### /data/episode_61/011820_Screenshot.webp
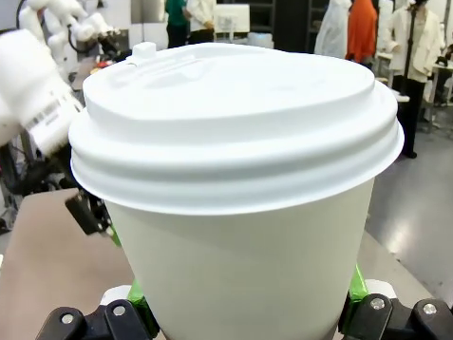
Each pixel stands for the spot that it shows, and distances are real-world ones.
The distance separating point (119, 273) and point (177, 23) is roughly 4041 millimetres.
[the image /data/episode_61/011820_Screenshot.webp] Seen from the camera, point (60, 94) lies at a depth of 413 millimetres.
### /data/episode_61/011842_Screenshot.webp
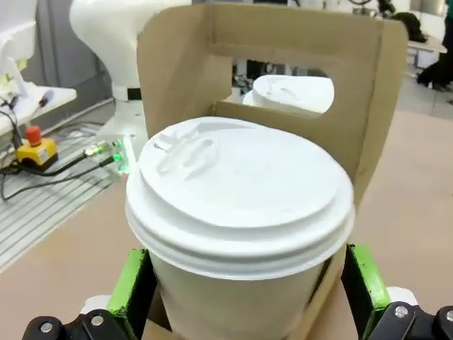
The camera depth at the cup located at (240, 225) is 98 millimetres.
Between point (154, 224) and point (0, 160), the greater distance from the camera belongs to point (0, 160).
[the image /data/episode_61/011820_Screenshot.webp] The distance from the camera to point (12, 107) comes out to 395 millimetres.
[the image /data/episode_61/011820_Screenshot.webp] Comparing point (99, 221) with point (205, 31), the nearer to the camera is point (99, 221).
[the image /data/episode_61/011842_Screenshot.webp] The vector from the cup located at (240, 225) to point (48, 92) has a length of 969 millimetres.
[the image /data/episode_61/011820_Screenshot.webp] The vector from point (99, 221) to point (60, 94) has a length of 176 millimetres.
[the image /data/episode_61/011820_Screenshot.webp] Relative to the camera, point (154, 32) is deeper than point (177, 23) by 1297 millimetres.
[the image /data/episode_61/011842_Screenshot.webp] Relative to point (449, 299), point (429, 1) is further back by 4009 millimetres.
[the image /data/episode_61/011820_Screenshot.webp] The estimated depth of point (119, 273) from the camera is 599 millimetres.
